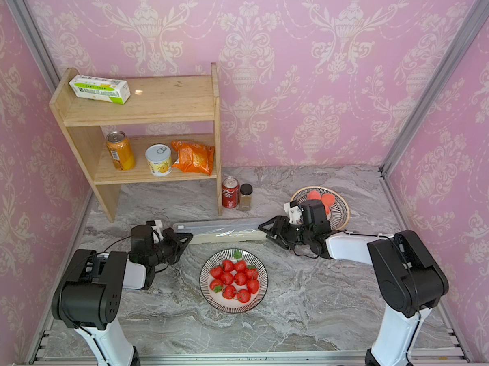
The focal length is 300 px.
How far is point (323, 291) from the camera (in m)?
0.911
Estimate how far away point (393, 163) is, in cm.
121.4
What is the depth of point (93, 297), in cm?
49.0
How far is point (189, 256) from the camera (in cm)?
98.5
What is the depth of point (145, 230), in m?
0.791
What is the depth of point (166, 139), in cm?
102.6
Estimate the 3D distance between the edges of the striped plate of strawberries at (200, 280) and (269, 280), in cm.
20.6
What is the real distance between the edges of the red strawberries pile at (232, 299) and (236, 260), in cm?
11.5
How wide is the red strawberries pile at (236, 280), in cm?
13.9
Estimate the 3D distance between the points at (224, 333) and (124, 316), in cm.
29.0
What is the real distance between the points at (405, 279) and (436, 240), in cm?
59.9
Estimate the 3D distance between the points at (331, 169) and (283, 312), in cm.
63.8
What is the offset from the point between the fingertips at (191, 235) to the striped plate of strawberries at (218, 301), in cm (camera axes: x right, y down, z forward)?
8.6, 18.0, -8.9
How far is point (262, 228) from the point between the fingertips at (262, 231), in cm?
4.0
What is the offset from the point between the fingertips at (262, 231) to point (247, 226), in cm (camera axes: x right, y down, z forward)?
-4.8, -1.3, 2.4
